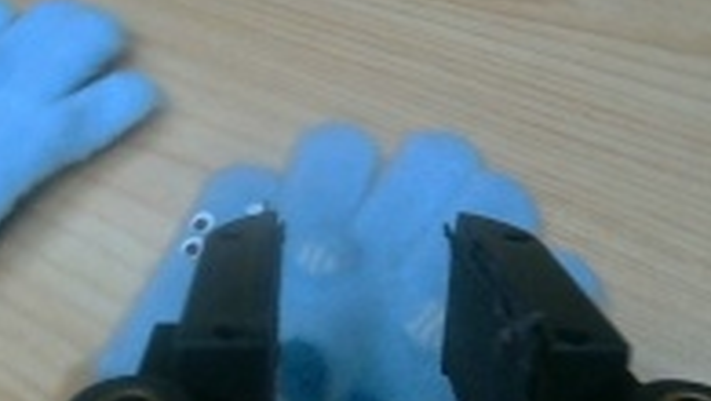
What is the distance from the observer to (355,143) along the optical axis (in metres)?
0.198

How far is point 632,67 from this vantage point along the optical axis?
217 mm

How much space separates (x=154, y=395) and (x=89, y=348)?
10.9 cm

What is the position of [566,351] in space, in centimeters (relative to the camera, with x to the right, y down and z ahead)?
(1.9, 1.4, 7.5)

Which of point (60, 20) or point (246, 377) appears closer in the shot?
point (246, 377)

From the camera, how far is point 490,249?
0.094m

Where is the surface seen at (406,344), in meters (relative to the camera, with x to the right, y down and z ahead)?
(0.010, 0.028, 0.154)

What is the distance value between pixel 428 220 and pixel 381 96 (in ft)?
0.158

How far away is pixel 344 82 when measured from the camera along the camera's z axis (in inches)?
8.42

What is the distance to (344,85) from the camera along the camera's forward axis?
21.3 centimetres

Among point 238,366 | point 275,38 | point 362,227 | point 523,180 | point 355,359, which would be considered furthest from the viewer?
point 275,38

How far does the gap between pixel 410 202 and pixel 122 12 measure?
108 millimetres

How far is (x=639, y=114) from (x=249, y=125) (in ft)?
0.324

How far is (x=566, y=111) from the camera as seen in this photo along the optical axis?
0.685ft

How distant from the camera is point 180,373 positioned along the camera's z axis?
7.4 centimetres

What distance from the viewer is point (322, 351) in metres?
0.155

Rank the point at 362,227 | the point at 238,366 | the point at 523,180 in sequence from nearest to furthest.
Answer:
the point at 238,366 < the point at 362,227 < the point at 523,180

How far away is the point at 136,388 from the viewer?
0.237 feet

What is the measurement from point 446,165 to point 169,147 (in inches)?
2.76

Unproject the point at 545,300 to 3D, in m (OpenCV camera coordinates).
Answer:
(0.019, 0.010, 0.083)

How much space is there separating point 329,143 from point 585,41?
77 mm

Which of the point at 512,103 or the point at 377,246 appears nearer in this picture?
the point at 377,246
